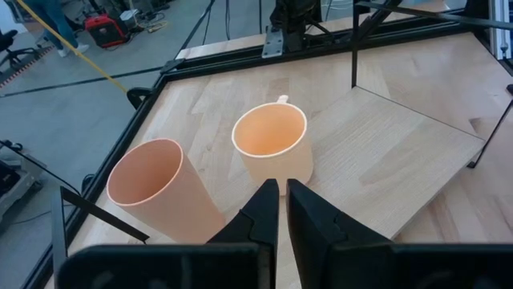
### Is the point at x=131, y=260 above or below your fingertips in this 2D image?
below

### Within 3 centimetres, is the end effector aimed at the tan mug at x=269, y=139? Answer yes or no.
no

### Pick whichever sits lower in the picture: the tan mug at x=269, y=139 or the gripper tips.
the gripper tips

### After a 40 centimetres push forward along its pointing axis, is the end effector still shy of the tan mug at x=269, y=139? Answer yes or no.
no

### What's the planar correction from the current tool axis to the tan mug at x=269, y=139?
right 0.4 centimetres / down 5.2 centimetres

